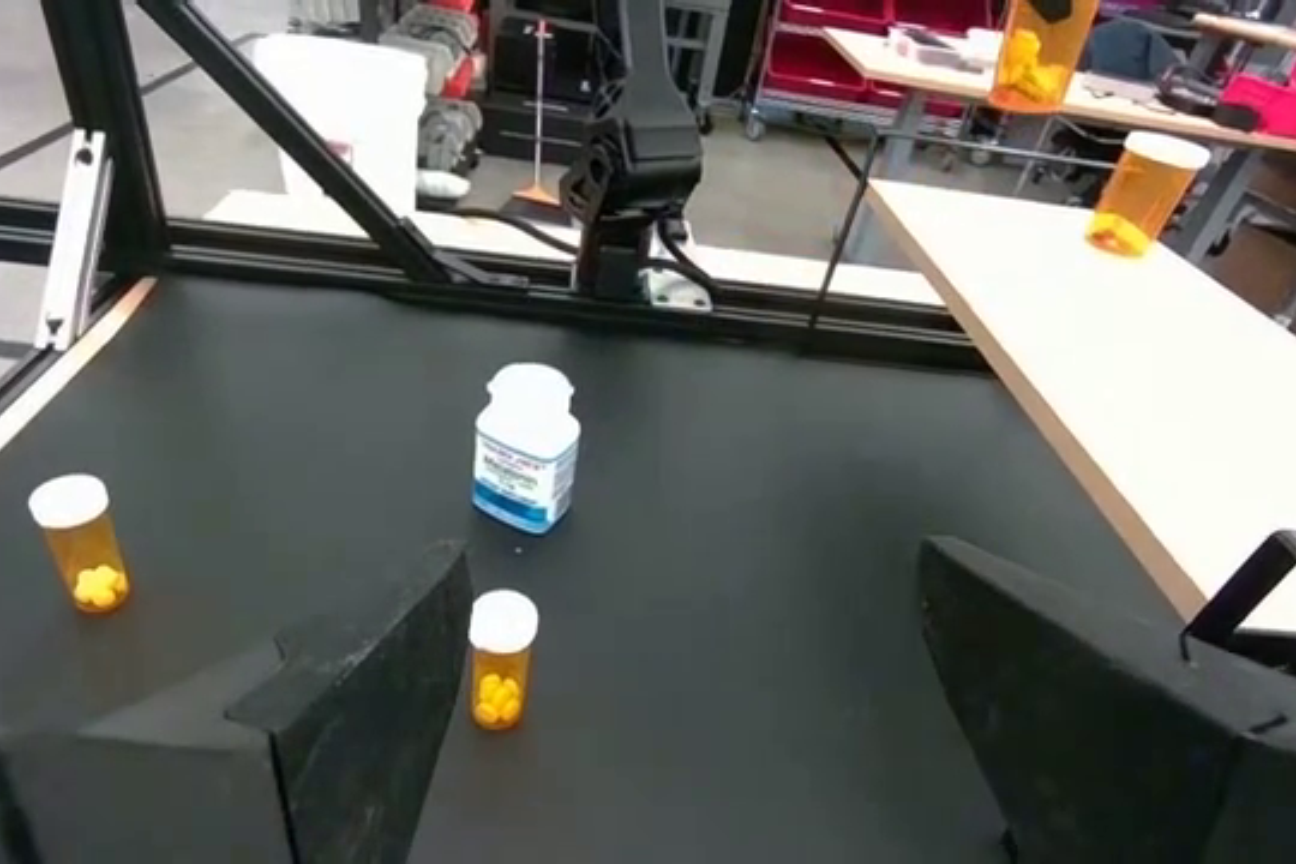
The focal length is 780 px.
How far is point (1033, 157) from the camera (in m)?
2.825
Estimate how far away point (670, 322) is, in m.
0.624
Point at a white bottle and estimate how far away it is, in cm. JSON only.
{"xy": [526, 423], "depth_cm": 39.1}
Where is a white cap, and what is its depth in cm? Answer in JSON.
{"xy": [505, 615], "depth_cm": 30.5}
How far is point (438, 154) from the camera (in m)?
2.741
